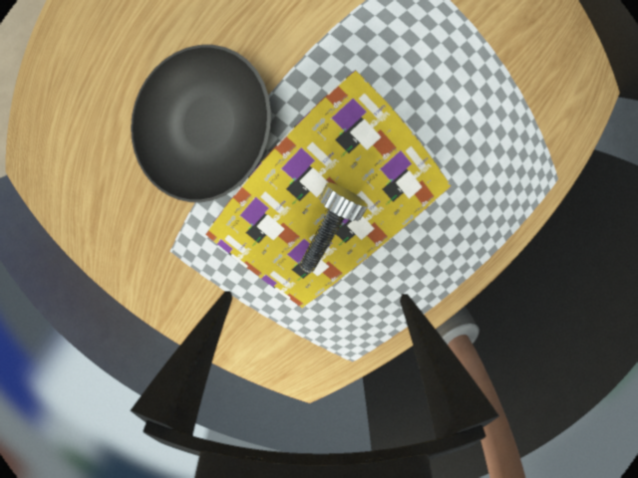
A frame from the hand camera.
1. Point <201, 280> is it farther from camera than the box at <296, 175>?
yes
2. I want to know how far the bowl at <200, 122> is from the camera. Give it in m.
0.21 m
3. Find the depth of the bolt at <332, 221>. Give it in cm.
19 cm
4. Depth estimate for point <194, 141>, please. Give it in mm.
217 mm
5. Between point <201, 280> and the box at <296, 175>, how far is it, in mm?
212 mm
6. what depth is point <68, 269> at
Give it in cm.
137 cm
